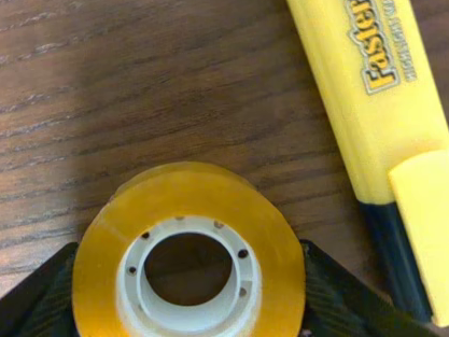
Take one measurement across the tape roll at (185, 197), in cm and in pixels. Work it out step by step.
Real span ≈ 5.1 cm
Edge pixels: (78, 250), (300, 248)
Span in the image = √((300 - 78)² + (250 - 248)²) = 222 px
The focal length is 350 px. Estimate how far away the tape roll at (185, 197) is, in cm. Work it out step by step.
Depth = focal length × real span / span in the image = 350 × 5.1 / 222 = 8.0 cm
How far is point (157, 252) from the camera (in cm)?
9.8
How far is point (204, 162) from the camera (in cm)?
9.6
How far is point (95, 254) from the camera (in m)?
0.079
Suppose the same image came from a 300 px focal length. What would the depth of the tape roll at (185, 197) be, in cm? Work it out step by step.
Depth = focal length × real span / span in the image = 300 × 5.1 / 222 = 6.9 cm
